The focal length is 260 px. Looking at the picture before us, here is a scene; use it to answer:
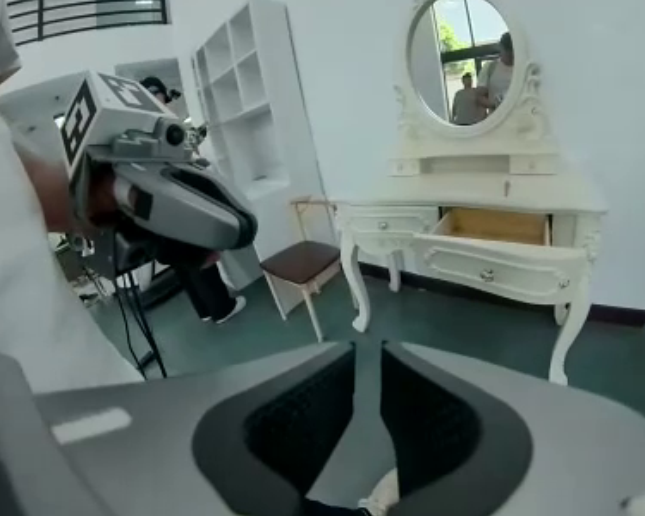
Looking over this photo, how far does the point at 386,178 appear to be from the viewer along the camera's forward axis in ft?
3.908

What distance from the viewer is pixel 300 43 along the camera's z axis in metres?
1.361

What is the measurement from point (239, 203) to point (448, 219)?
74.5 centimetres

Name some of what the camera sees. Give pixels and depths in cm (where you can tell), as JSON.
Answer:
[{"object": "drawer", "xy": [496, 229], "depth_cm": 74.4}, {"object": "oval mirror", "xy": [461, 54]}]

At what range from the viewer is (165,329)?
6.710ft

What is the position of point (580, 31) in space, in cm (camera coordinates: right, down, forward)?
(91.9, -81.7, 43.6)

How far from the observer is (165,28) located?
7.914ft

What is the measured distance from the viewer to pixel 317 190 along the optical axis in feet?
5.952

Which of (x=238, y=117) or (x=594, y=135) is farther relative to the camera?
(x=238, y=117)

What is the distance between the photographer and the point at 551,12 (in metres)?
0.471

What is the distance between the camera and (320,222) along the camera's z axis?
1.773m

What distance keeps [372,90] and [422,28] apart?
1.370ft

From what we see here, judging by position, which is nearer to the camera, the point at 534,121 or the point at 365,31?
the point at 534,121

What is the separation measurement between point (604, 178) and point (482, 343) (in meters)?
0.955

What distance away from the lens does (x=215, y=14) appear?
5.654 ft

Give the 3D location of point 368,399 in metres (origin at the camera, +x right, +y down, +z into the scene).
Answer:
(0.194, 0.658, 1.129)

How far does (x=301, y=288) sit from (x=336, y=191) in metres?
0.786

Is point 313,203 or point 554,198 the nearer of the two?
point 554,198
